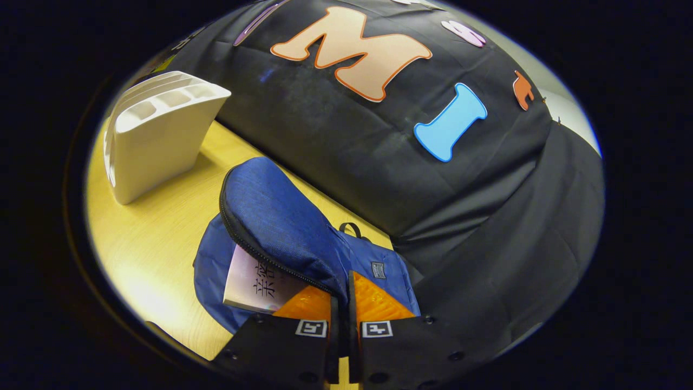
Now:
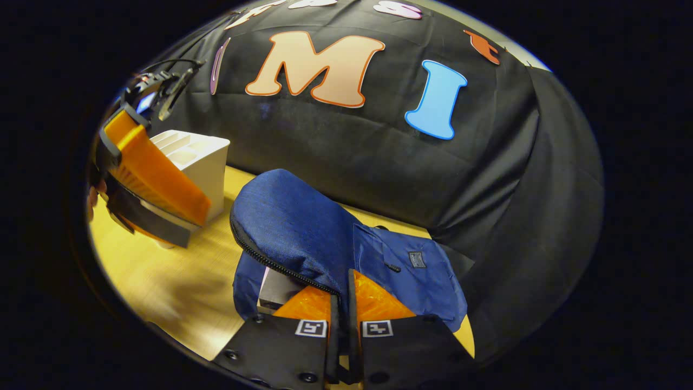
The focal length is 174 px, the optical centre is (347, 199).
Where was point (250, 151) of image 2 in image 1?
[244, 110]
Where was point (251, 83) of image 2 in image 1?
[280, 43]
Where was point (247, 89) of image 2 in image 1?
[272, 48]
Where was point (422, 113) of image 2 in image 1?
[431, 129]
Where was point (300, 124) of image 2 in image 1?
[308, 98]
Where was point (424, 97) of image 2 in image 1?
[441, 115]
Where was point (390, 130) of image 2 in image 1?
[394, 134]
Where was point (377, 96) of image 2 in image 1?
[398, 98]
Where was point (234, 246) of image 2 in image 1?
[197, 217]
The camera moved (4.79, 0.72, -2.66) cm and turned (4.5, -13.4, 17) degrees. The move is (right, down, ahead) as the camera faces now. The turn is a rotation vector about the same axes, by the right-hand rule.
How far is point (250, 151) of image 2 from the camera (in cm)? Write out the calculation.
Same point in image 1: (244, 110)
Lens distortion: too large to triangulate
Depth: about 50.8 cm
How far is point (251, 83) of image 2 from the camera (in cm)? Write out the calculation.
Same point in image 1: (280, 43)
Lens distortion: too large to triangulate
Depth: about 36.5 cm
